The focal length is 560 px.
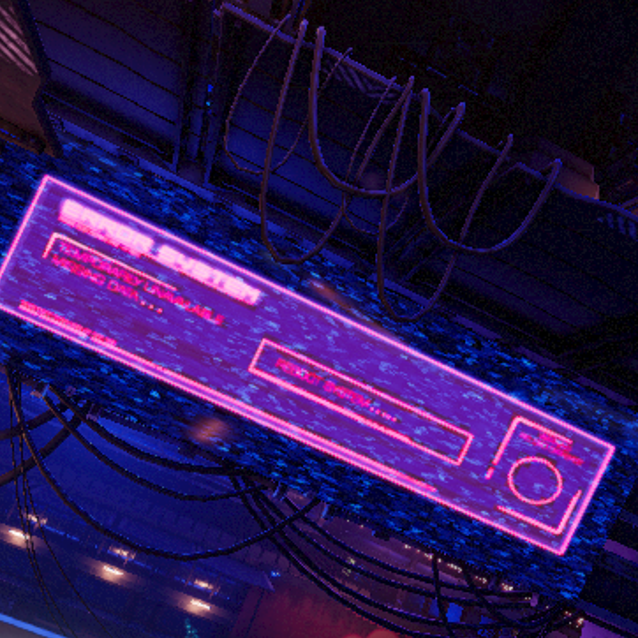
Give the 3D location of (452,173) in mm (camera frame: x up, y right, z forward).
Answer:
(2139, 1945, 8155)

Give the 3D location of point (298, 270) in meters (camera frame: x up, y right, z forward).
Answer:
(0.96, -0.39, 10.83)

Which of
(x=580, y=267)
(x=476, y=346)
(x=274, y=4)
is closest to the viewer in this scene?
(x=580, y=267)

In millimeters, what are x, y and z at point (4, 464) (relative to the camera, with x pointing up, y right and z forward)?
(-7601, -16585, 30104)

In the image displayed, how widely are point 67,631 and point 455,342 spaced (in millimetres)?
24943

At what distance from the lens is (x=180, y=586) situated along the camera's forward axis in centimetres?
3228

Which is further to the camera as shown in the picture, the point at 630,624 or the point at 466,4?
the point at 466,4

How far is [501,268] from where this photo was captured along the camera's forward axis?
10211 mm

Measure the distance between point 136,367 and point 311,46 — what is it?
6.64 metres

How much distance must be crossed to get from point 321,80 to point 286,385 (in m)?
5.83

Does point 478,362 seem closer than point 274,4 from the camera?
Yes

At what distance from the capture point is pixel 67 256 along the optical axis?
10.3 m

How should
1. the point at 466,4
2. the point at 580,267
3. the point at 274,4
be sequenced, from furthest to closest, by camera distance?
the point at 466,4, the point at 274,4, the point at 580,267

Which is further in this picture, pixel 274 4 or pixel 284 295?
pixel 274 4

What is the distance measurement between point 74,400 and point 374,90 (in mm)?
8358

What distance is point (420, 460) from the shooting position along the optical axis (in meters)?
11.5

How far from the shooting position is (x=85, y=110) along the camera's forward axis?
398 inches

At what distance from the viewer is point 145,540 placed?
27161 mm

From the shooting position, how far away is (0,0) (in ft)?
9.79

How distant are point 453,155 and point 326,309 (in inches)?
166

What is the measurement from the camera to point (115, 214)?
1034 centimetres

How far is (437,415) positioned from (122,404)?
617cm

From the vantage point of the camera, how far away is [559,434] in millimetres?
11812
